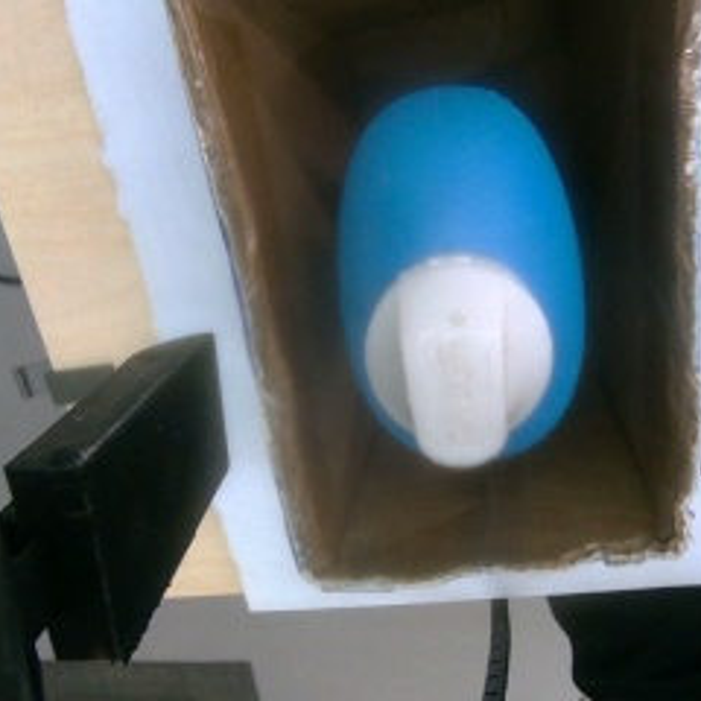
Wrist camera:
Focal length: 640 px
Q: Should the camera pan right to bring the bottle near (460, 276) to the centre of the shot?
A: yes
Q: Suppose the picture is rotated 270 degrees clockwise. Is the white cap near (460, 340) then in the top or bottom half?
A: top
